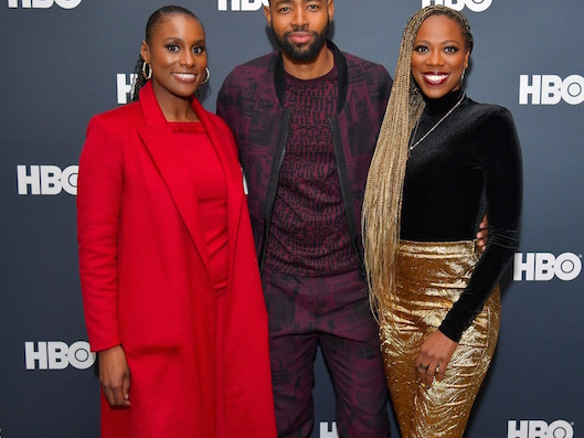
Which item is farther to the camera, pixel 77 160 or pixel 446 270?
pixel 77 160

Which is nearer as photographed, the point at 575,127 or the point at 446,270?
the point at 446,270

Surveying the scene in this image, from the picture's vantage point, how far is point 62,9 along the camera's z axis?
2.21 m

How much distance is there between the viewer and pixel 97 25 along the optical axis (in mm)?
2218

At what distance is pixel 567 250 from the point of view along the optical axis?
2344 mm

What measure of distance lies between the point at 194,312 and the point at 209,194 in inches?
13.1

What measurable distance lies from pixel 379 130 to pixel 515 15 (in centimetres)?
80

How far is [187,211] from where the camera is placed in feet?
5.28

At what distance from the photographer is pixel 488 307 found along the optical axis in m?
1.70

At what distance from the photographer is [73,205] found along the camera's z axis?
233 centimetres

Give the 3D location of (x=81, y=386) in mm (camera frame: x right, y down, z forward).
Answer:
(-837, 667, 2456)

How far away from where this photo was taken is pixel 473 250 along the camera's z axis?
1.70 metres

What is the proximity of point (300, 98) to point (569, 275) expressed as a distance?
133 centimetres

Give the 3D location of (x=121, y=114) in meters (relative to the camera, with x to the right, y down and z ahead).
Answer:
(-0.46, -0.29, 1.67)

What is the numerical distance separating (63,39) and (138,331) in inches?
47.3

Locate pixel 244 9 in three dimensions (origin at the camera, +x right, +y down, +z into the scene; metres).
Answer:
(-0.17, -0.77, 2.22)

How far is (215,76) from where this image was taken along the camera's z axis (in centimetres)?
226

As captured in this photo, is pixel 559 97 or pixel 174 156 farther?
pixel 559 97

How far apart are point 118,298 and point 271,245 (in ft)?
1.59

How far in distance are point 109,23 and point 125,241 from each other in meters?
0.99

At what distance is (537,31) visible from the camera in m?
2.21
